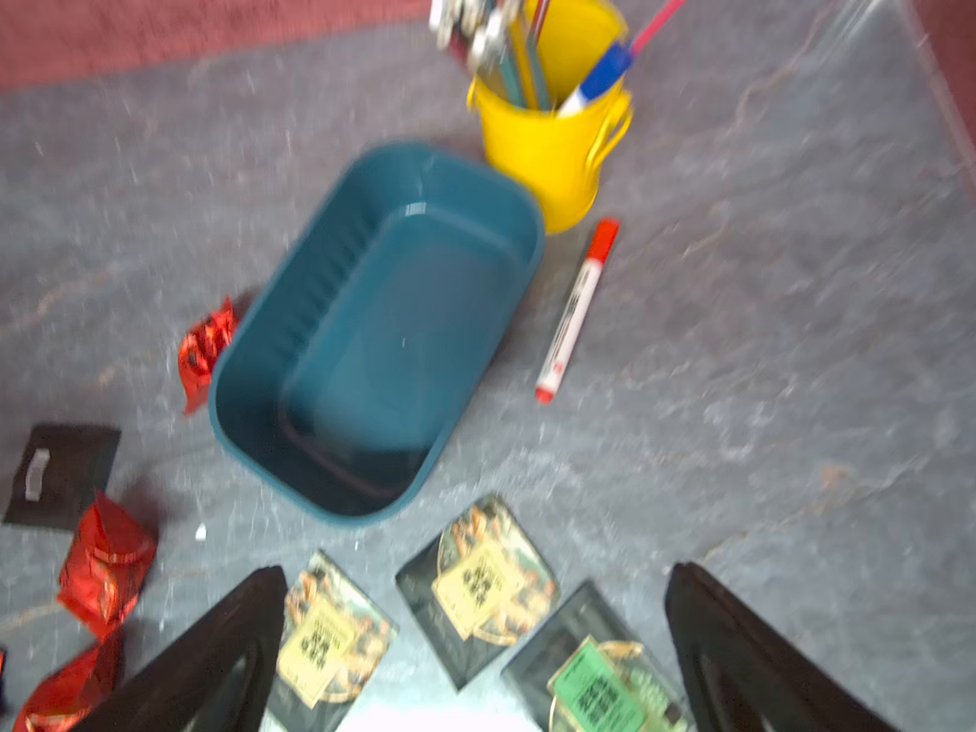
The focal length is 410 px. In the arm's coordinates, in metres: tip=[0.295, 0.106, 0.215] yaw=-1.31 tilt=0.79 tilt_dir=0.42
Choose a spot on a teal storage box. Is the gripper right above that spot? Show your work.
Teal storage box: pixel (357, 357)
Spot straight below the gripper: (519, 530)
Offset right in the picture ≈ -0.127 m
Offset up in the picture ≈ 0.122 m
Picture right, in the arm's axes = (cos(yaw), sin(yaw)) = (cos(-1.31), sin(-1.31)) = (0.258, -0.966)
Picture up, in the arm's axes = (-sin(yaw), cos(yaw)) = (0.966, 0.258)
Move = offset right · picture right + offset up · picture up = -0.127 · (0.258, -0.966) + 0.122 · (0.966, 0.258) = (0.085, 0.154) m
Goal = tip + move = (0.295, 0.106) + (0.085, 0.154) = (0.380, 0.260) m
Length of the move = √(0.085² + 0.154²) = 0.176 m
Lined up (within 0.02 m)? 0.176 ≥ 0.02, so no
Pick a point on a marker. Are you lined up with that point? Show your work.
Marker: pixel (560, 349)
Spot straight below the gripper: (519, 530)
Offset right in the picture ≈ 0.036 m
Offset up in the picture ≈ 0.118 m
Picture right, in the arm's axes = (cos(yaw), sin(yaw)) = (cos(-1.31), sin(-1.31)) = (0.258, -0.966)
Picture up, in the arm's axes = (-sin(yaw), cos(yaw)) = (0.966, 0.258)
Move = offset right · picture right + offset up · picture up = 0.036 · (0.258, -0.966) + 0.118 · (0.966, 0.258) = (0.123, -0.004) m
Goal = tip + move = (0.295, 0.106) + (0.123, -0.004) = (0.418, 0.102) m
Length of the move = √(0.123² + (-0.004)²) = 0.123 m
Lined up (within 0.02 m)? 0.123 ≥ 0.02, so no
